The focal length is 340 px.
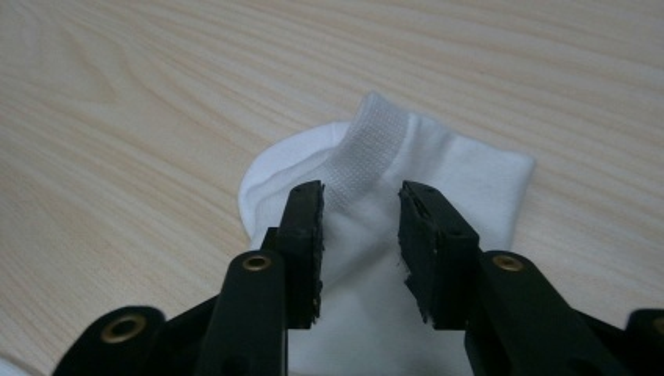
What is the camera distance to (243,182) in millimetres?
140

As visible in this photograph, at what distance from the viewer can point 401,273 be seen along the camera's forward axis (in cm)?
9.7

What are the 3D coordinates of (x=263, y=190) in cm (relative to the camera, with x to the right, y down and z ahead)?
(-2.5, 0.1, 12.6)

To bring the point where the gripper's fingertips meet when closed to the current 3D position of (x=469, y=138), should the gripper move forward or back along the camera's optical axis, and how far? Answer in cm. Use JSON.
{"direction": "forward", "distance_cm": 2.2}

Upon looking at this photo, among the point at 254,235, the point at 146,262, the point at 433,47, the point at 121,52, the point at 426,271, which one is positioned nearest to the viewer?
the point at 426,271

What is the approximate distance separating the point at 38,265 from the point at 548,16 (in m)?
0.248

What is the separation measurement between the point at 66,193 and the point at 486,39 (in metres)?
0.202

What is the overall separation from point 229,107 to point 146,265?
0.251 ft

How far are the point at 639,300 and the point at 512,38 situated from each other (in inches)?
4.57

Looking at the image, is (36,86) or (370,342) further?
(36,86)

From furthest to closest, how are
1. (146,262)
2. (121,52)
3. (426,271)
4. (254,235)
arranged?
(121,52) > (146,262) > (254,235) > (426,271)

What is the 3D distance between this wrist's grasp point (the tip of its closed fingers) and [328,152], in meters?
0.024

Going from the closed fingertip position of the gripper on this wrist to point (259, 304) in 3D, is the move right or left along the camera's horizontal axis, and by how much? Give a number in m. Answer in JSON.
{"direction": "left", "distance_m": 0.021}

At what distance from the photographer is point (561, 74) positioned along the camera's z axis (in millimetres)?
145

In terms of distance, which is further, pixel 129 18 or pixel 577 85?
pixel 129 18

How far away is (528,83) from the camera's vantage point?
0.145 metres

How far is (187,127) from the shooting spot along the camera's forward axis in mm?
156

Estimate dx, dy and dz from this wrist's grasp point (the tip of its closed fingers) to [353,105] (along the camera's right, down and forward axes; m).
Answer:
(0.001, -0.043, 0.038)

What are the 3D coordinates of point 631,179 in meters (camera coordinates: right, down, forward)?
(0.111, -0.003, 0.125)

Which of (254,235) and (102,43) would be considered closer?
(254,235)

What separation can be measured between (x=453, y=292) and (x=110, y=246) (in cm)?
13.2

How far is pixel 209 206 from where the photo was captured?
139mm

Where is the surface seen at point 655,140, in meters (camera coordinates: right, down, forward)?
(0.124, -0.018, 0.130)

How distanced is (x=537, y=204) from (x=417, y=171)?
0.055 m

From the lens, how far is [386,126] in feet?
0.333

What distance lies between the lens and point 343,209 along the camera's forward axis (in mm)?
99

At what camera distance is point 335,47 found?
165mm
